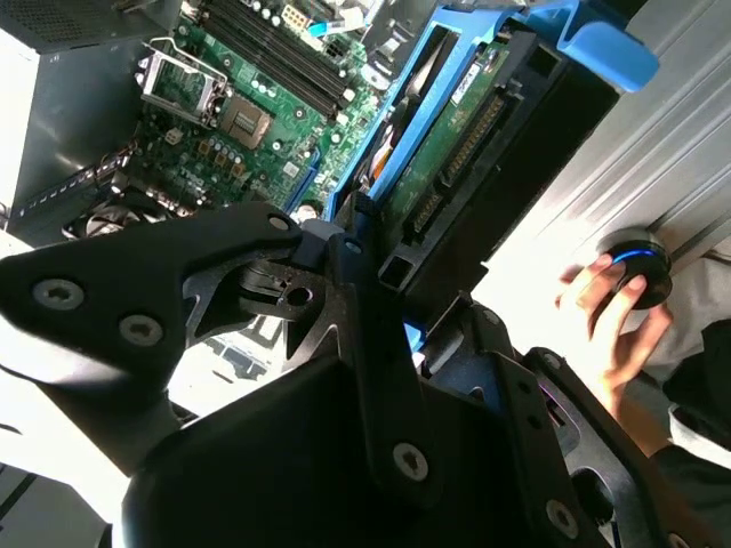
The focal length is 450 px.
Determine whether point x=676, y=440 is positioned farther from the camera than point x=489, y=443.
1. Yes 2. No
1.
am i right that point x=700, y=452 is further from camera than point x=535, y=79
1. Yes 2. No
1.
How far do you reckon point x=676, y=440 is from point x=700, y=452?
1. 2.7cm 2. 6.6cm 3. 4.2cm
2.
